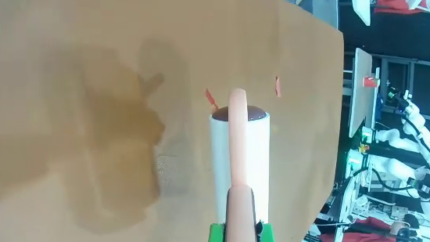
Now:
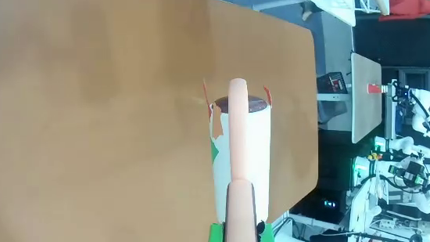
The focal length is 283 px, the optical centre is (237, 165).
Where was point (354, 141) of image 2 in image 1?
[351, 135]
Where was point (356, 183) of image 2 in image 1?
[348, 176]
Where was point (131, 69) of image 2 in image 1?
[226, 99]
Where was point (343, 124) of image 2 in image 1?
hidden
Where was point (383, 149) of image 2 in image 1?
[369, 140]
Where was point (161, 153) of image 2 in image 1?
hidden
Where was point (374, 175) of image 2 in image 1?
[367, 168]
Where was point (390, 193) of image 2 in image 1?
[372, 182]
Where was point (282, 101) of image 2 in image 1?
[324, 113]
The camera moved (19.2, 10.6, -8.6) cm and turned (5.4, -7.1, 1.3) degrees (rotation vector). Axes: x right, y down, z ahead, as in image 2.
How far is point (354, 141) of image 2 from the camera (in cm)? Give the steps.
Same point in image 1: (351, 135)
Lens distortion: too large to triangulate
Estimated depth ≈ 175.9 cm
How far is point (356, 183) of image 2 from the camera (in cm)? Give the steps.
Same point in image 1: (348, 176)
Lens distortion: too large to triangulate
Estimated depth ≈ 191.5 cm
